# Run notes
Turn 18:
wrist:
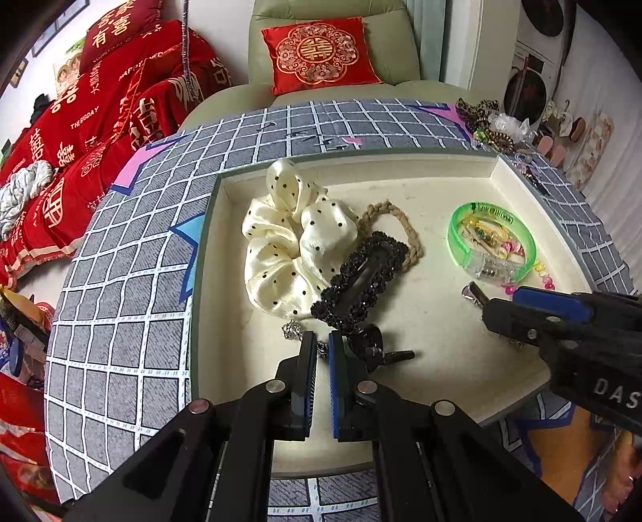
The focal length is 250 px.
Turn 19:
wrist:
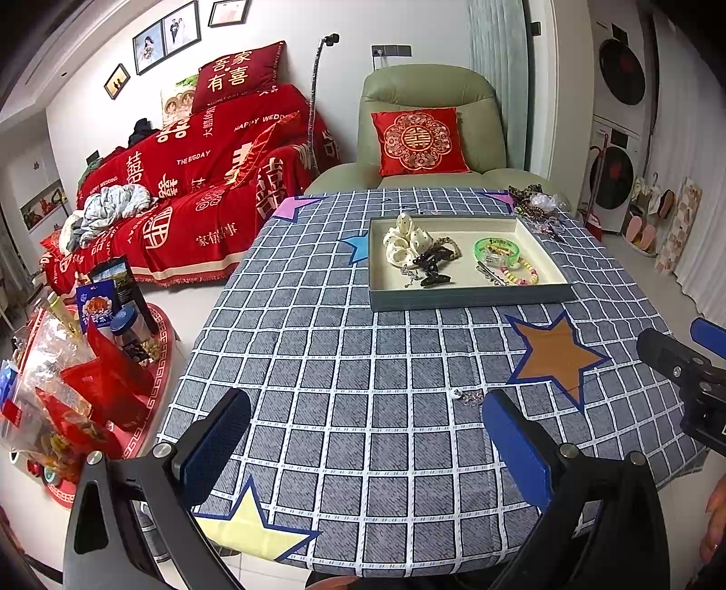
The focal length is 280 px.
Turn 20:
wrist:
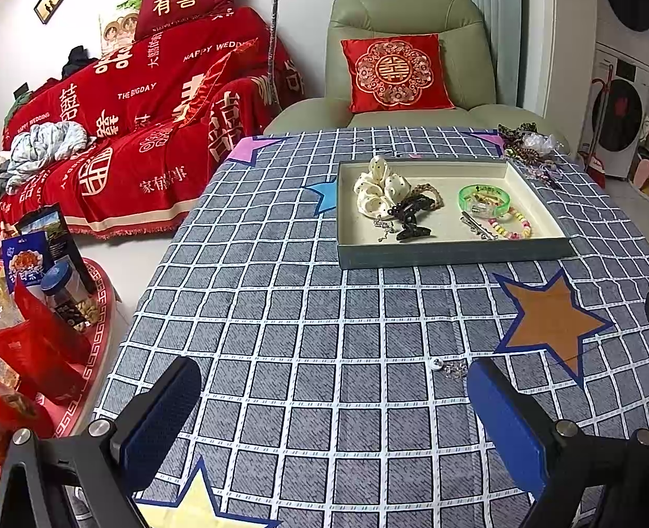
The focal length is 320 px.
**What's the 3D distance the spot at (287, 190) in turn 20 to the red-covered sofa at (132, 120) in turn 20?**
163.4 cm

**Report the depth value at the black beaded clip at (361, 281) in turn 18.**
14.1 cm

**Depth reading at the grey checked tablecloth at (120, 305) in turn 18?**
16.1 cm

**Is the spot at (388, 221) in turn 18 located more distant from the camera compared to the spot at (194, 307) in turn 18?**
yes

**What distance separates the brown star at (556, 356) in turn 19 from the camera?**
27.6 cm

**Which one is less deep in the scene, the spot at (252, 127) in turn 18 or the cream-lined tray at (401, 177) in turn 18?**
the cream-lined tray at (401, 177) in turn 18

